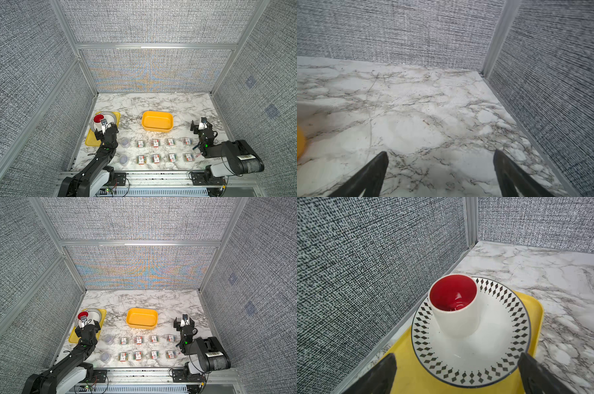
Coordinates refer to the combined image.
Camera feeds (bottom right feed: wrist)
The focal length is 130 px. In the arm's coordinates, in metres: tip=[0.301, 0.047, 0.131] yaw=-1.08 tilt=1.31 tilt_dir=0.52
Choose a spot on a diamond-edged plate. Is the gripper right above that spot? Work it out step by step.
Diamond-edged plate: at (495, 348)
Where the gripper would land: (464, 387)
Error right in the image ≈ 0.052 m
Error up in the image ≈ 0.054 m
Image right, in the arm's axes = (cos(yaw), sin(yaw)) = (cos(-1.08), sin(-1.08)) = (0.471, -0.882)
Image up, in the arm's axes = (-sin(yaw), cos(yaw)) = (0.882, 0.471)
Move = error right * image right + error up * image up = 0.052 * (0.471, -0.882) + 0.054 * (0.882, 0.471) = (0.072, -0.020) m
Target = tip + move = (0.301, 0.047) + (0.072, -0.020) = (0.373, 0.027) m
Distance to move = sqrt(0.072^2 + (-0.020)^2) = 0.075 m
Lined up (within 0.02 m)? 0.075 >= 0.02, so no
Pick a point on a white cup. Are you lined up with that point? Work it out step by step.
White cup: at (456, 317)
Where the gripper would land: (464, 387)
Error right in the image ≈ -0.003 m
Error up in the image ≈ 0.069 m
Image right, in the arm's axes = (cos(yaw), sin(yaw)) = (cos(-1.08), sin(-1.08)) = (0.471, -0.882)
Image up, in the arm's axes = (-sin(yaw), cos(yaw)) = (0.882, 0.471)
Move = error right * image right + error up * image up = -0.003 * (0.471, -0.882) + 0.069 * (0.882, 0.471) = (0.059, 0.035) m
Target = tip + move = (0.301, 0.047) + (0.059, 0.035) = (0.360, 0.082) m
Distance to move = sqrt(0.059^2 + 0.035^2) = 0.069 m
Lined up (within 0.02 m)? 0.069 >= 0.02, so no
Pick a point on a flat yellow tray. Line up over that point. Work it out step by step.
Flat yellow tray: at (411, 379)
Where the gripper would land: (464, 387)
Error right in the image ≈ -0.084 m
Error up in the image ≈ 0.020 m
Image right, in the arm's axes = (cos(yaw), sin(yaw)) = (cos(-1.08), sin(-1.08)) = (0.471, -0.882)
Image up, in the arm's axes = (-sin(yaw), cos(yaw)) = (0.882, 0.471)
Move = error right * image right + error up * image up = -0.084 * (0.471, -0.882) + 0.020 * (0.882, 0.471) = (-0.022, 0.084) m
Target = tip + move = (0.301, 0.047) + (-0.022, 0.084) = (0.279, 0.131) m
Distance to move = sqrt((-0.022)^2 + 0.084^2) = 0.087 m
Lined up before the move (within 0.02 m)? 0.087 >= 0.02, so no
